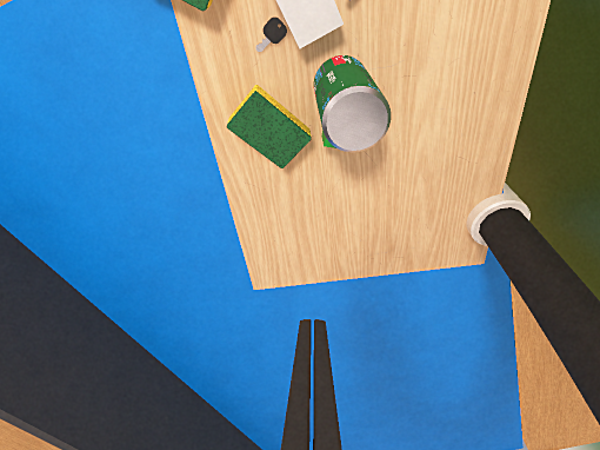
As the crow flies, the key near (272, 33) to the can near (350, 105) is 14.4 cm.
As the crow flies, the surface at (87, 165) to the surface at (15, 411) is 33.5 cm.
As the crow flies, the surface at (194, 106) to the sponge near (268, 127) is 9.8 cm.
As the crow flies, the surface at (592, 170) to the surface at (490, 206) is 54.8 cm.
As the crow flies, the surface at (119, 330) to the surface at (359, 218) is 50.0 cm.
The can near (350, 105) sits 32.7 cm from the camera.
